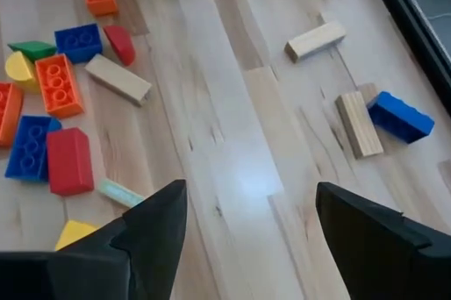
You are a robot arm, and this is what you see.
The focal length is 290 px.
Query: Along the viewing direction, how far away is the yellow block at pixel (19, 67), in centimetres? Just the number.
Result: 29
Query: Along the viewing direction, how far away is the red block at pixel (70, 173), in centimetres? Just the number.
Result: 27
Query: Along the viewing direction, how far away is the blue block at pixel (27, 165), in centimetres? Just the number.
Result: 28
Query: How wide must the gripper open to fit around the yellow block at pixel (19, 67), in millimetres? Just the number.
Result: 26
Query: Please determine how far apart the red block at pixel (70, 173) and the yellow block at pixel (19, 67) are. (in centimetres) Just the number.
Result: 13
